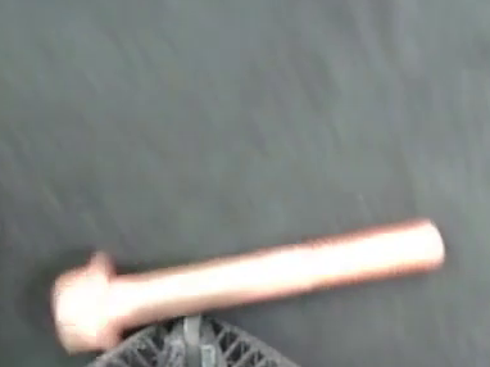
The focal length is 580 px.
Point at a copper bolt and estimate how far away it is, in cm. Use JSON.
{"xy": [96, 304], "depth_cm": 12.9}
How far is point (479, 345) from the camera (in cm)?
14.1
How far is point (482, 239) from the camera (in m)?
0.139
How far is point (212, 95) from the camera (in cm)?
13.2
